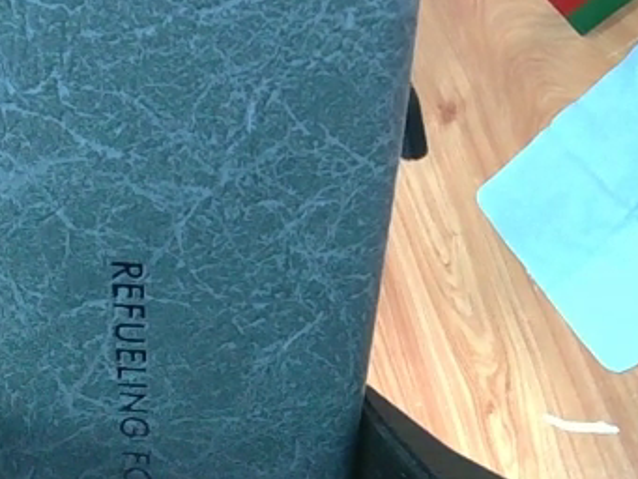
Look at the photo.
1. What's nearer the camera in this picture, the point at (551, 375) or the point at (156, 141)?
The point at (156, 141).
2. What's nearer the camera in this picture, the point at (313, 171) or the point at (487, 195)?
The point at (313, 171).
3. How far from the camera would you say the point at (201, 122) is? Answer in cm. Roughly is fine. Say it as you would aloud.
Ten centimetres.
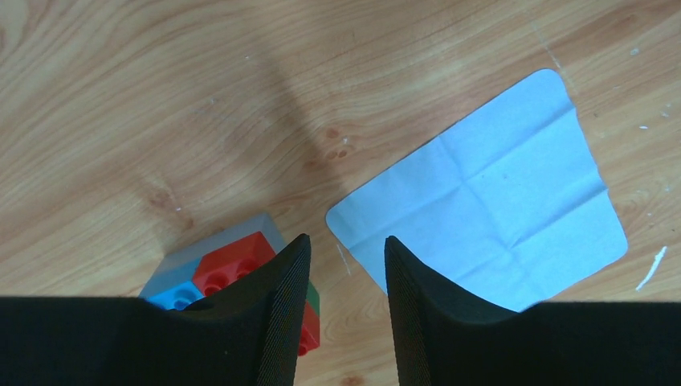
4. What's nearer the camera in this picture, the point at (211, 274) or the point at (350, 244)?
The point at (211, 274).
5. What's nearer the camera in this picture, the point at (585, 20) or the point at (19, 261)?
The point at (585, 20).
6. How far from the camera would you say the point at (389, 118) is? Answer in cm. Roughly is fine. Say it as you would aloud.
Sixteen centimetres.
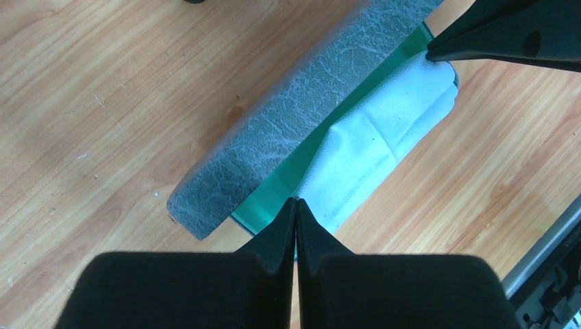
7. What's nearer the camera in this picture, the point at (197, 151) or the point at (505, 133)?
The point at (197, 151).
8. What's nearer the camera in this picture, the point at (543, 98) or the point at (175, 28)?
The point at (175, 28).
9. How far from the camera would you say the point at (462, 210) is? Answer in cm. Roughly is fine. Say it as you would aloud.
Twenty-three centimetres.
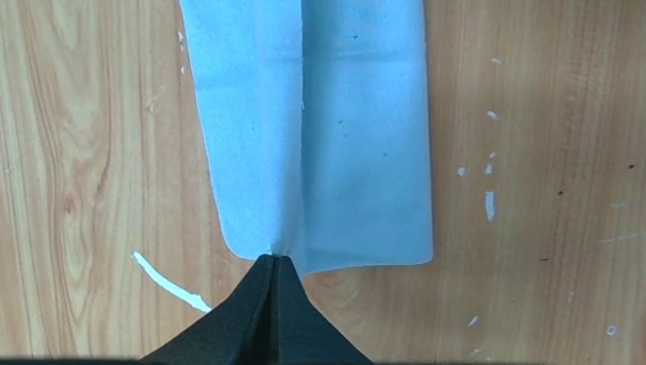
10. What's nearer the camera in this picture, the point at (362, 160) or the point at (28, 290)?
The point at (362, 160).
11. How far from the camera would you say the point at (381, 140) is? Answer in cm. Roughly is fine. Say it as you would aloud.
Sixteen centimetres.
